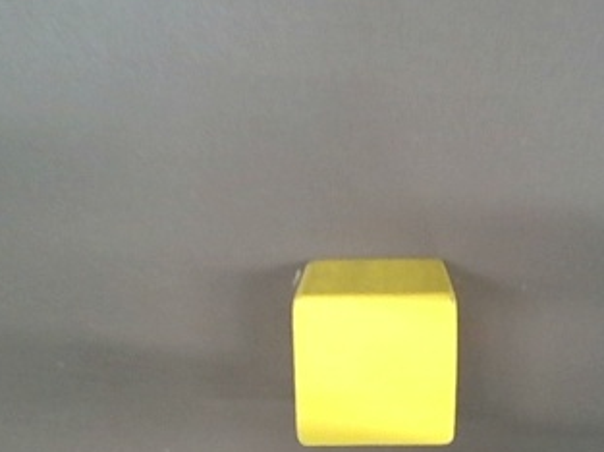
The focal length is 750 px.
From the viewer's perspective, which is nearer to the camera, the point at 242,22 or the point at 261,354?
the point at 242,22

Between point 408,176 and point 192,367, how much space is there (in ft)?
0.355

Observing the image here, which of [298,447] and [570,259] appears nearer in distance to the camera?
[570,259]

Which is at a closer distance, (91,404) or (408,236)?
(408,236)

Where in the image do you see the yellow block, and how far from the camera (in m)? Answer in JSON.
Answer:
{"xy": [375, 352], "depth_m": 0.224}

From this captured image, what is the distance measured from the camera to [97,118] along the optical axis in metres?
0.270

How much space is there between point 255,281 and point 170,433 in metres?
0.071

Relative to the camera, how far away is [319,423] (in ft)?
0.752

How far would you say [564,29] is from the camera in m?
0.246

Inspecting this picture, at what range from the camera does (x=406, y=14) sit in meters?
0.251

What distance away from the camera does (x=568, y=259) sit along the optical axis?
260 millimetres

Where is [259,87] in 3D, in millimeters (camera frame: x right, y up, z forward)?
(-14, 47, 262)

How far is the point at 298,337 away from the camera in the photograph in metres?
0.225

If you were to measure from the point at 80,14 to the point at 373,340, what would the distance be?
0.490 feet

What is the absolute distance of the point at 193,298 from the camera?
279 millimetres

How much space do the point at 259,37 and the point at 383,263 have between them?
0.088 m

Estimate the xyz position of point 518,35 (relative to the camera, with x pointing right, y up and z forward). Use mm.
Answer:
(73, 64, 248)

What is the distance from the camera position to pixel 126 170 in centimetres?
27.3
